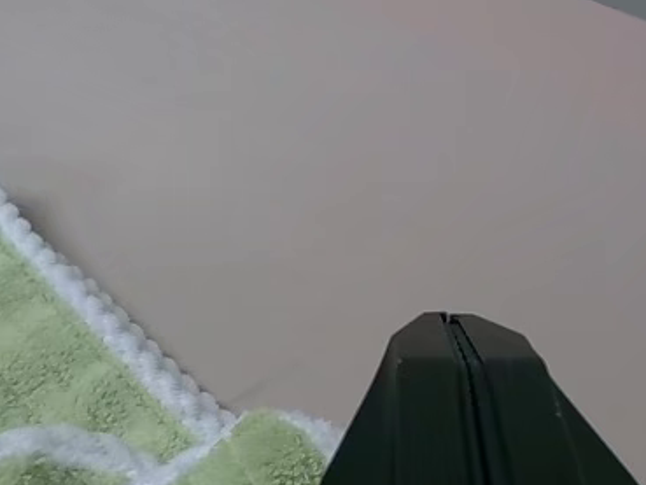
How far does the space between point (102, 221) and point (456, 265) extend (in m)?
0.130

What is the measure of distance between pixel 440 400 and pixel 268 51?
35.0cm

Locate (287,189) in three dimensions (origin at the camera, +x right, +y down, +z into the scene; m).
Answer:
(-0.014, -0.021, 0.281)

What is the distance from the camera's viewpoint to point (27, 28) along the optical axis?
0.400 meters

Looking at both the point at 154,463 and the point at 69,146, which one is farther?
the point at 69,146

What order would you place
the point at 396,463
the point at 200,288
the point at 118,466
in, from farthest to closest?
the point at 200,288
the point at 118,466
the point at 396,463

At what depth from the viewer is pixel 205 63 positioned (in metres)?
0.376

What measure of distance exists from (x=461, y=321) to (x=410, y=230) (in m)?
0.177

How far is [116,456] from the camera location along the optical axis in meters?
0.172

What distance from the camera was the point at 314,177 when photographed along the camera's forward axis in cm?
29.0

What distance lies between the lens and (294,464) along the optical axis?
0.476 ft

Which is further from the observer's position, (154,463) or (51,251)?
(51,251)

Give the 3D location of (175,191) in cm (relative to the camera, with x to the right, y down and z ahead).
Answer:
(-5.7, -2.0, 27.7)

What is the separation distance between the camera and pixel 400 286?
9.37 inches

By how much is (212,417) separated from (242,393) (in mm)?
13

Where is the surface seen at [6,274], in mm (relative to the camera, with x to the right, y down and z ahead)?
(-101, 10, 226)

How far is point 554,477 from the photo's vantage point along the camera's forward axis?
6.1 centimetres

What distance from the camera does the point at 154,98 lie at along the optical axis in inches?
13.40

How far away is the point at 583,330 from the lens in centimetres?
22.4

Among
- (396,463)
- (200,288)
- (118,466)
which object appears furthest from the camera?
(200,288)

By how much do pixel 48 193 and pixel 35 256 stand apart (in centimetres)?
4.5

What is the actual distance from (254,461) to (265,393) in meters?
0.052

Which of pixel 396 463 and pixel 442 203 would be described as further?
pixel 442 203
